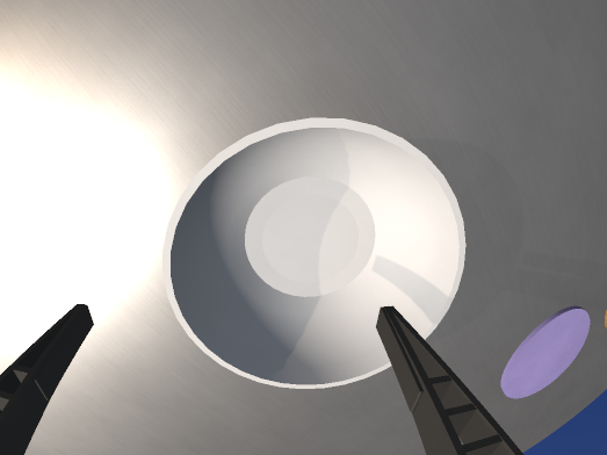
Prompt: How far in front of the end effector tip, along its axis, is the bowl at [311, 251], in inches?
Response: 2.6 in

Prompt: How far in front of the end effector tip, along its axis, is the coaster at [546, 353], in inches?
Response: 2.4 in

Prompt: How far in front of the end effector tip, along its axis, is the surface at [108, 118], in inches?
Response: 2.9 in

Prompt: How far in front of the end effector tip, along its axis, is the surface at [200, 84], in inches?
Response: 2.9 in

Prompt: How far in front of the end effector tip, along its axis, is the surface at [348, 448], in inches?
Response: 2.7 in

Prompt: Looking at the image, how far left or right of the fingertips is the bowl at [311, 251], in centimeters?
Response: 3.3 cm to the right

